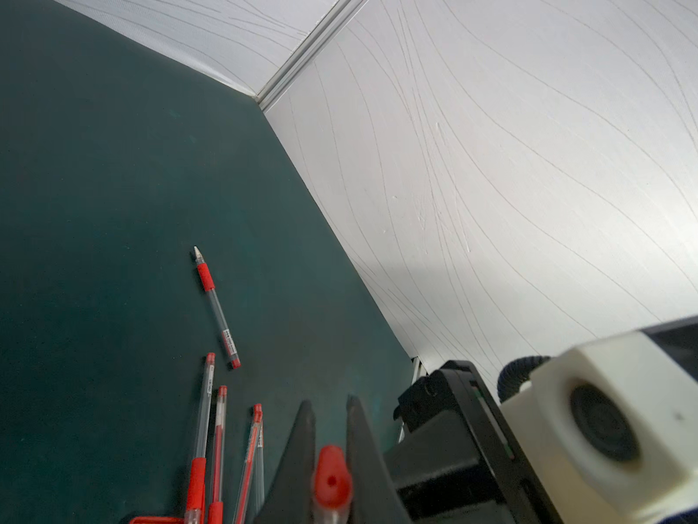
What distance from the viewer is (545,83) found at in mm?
578

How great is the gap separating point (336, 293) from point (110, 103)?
1.385ft

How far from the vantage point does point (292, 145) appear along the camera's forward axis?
0.76m

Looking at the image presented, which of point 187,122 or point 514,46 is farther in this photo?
point 514,46

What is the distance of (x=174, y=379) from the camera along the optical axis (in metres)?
0.25

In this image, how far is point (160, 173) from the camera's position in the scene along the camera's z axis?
34.0 cm

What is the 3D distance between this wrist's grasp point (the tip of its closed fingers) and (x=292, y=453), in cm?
2.6

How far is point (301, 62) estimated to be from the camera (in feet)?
2.31

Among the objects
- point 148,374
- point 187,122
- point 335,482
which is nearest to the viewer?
point 335,482

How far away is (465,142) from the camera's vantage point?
2.087ft

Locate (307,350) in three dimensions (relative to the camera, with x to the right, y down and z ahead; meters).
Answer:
(-0.060, 0.116, 0.412)

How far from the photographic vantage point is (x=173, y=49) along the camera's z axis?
0.49 m

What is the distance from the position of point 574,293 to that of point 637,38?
428 millimetres

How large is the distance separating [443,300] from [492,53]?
487mm

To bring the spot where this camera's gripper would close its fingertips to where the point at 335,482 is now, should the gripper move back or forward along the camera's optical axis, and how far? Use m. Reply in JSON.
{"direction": "back", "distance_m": 0.026}

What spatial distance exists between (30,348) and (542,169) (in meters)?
0.76

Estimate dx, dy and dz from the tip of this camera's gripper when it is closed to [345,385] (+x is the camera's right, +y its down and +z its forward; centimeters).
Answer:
(0.0, 12.5, 35.1)

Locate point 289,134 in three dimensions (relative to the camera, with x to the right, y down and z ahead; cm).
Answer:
(-16.0, -31.9, 76.2)

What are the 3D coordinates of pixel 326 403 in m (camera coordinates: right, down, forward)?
(-0.032, 0.175, 0.395)

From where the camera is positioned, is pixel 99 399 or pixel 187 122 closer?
pixel 99 399

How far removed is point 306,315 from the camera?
44.9cm

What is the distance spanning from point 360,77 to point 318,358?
598mm

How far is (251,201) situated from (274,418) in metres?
0.31

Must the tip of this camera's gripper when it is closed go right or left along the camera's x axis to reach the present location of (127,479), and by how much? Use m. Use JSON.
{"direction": "left", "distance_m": 0.143}

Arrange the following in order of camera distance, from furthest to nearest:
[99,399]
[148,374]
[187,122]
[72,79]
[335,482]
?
[187,122] → [72,79] → [148,374] → [99,399] → [335,482]

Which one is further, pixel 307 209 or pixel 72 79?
pixel 307 209

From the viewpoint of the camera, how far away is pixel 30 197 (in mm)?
214
